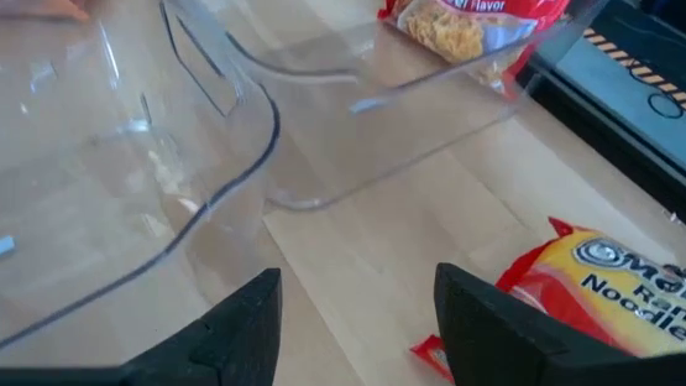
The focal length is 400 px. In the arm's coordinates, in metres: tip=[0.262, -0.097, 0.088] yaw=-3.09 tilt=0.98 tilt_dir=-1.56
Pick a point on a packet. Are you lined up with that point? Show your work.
Packet: at (477, 19)
Where the gripper would land if lowered vertically: (326, 384)
Offset right in the image ≈ 0.110 m
Offset up in the image ≈ 0.242 m
Image right, in the arm's axes = (cos(yaw), sin(yaw)) = (cos(-3.09), sin(-3.09)) = (-0.999, -0.052)
Image up, in the arm's axes = (-sin(yaw), cos(yaw)) = (0.052, -0.999)
Move = offset right × image right + offset up × image up = 0.110 × (-0.999, -0.052) + 0.242 × (0.052, -0.999) = (-0.097, -0.247) m
New position = tip + move = (0.262, -0.097) + (-0.097, -0.247) = (0.165, -0.344) m
Length of the move = √((-0.097)² + (-0.247)²) = 0.265 m
Lined up (within 0.02 m)? 0.265 ≥ 0.02, so no
